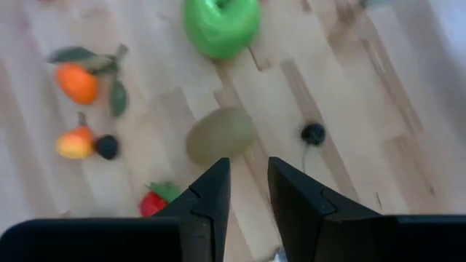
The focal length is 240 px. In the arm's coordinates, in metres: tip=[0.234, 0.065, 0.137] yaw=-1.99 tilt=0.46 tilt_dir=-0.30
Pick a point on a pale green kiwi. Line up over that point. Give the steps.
Pale green kiwi: at (222, 135)
Going straight down, the gripper lands at: (249, 160)
Offset right in the image ~ -0.025 m
Offset up in the image ~ 0.023 m
Image right, in the arm's axes = (cos(yaw), sin(yaw)) = (cos(-1.99), sin(-1.99)) = (-0.407, -0.913)
Image up, in the arm's axes = (-sin(yaw), cos(yaw)) = (0.913, -0.407)
Move = offset right * image right + offset up * image up = -0.025 * (-0.407, -0.913) + 0.023 * (0.913, -0.407) = (0.031, 0.013) m
New position = tip + move = (0.234, 0.065) + (0.031, 0.013) = (0.265, 0.078) m
Distance to move = sqrt(0.031**2 + 0.013**2) = 0.034 m
Lined up already (within 0.02 m)? 0.034 >= 0.02, so no
